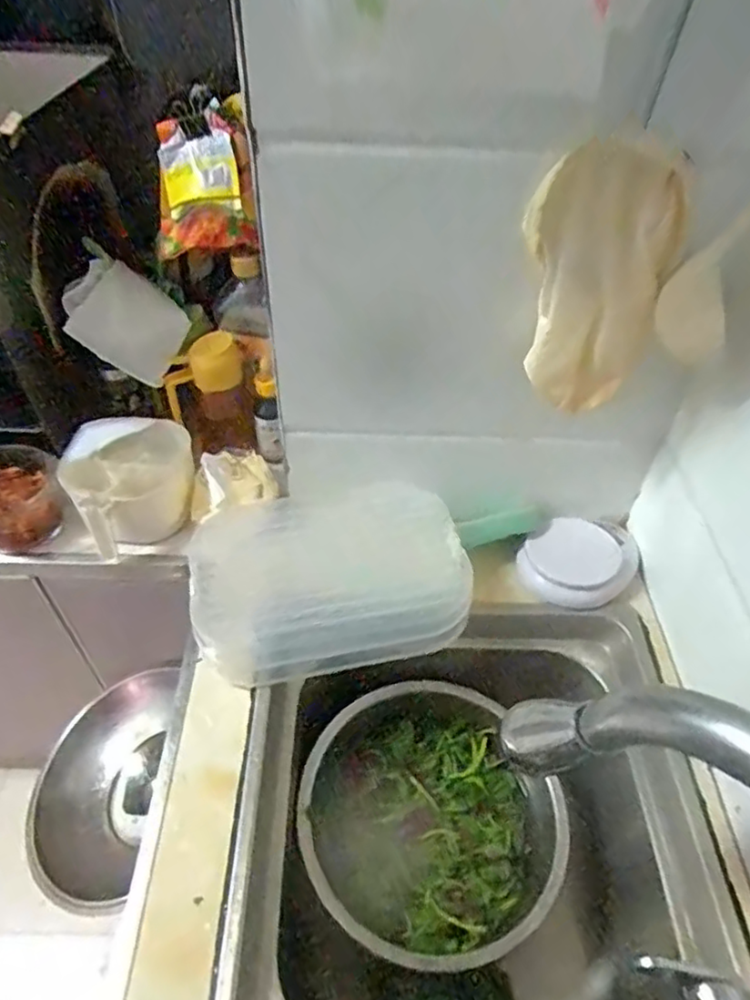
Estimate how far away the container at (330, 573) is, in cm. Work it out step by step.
Endpoints: (189, 609), (466, 553)
Real size ≈ 32.0 cm
Size in pixels = sqrt((466 - 189)^2 + (609 - 553)^2) = 283 px
Focal length ≈ 640 px
Distance from the camera = focal length * real size / size in pixels = 640 * 32.0 / 283 = 72.4 cm
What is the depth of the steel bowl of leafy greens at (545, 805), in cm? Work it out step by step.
Endpoints: (433, 680), (433, 973)
Real size ≈ 31.3 cm
Size in pixels = 973 - 680 = 293 px
Distance from the camera = focal length * real size / size in pixels = 640 * 31.3 / 293 = 68.4 cm
